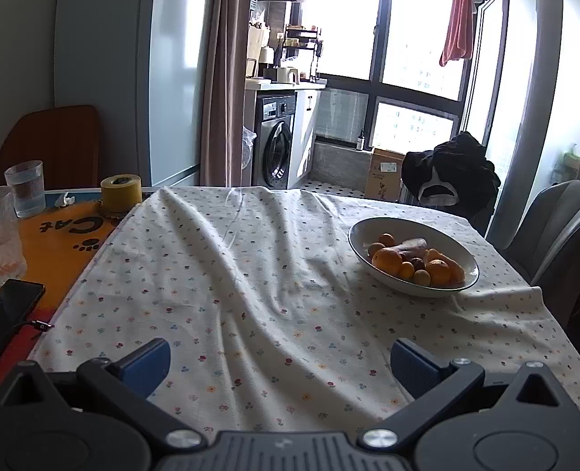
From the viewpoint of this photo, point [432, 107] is 260.3 centimeters away.
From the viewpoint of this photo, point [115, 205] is 55.9 centimeters away.
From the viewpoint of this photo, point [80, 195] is 61.9 centimeters away.
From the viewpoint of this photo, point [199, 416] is 24.4 centimeters away.
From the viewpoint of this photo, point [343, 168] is 297.9 centimeters away.
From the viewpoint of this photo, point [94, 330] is 30.6 centimeters away.
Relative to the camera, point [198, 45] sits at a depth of 111.2 centimeters.
